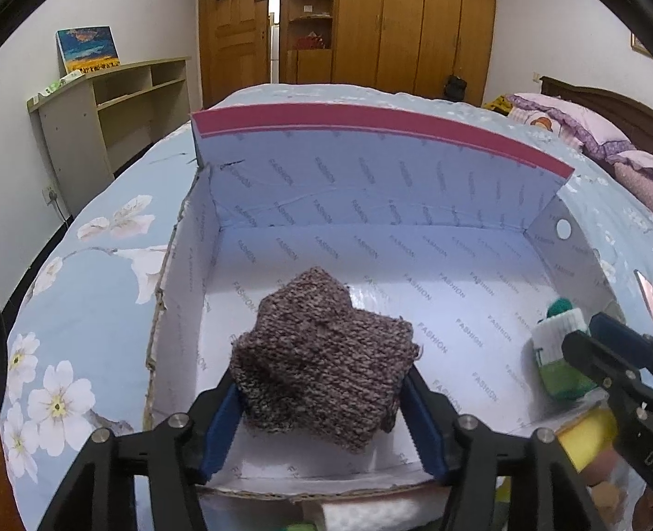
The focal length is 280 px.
Between the open cardboard box at <379, 272> and the spot at <373, 467>, how far is it?
1: 6 cm 2: 11 cm
2: 11 cm
For this image, is the camera closer to the open cardboard box at <379, 272> or not, when compared with the spot at <323, 128>?
1: Yes 2: No
2: No
How far do you reckon the spot at <323, 128> is from the spot at <278, 383>?
1: 13 cm 2: 8 cm
1: 13 cm
Say whether the spot at <278, 383> is located less than 20 cm from the camera that shot this.
1: No 2: Yes
2: Yes
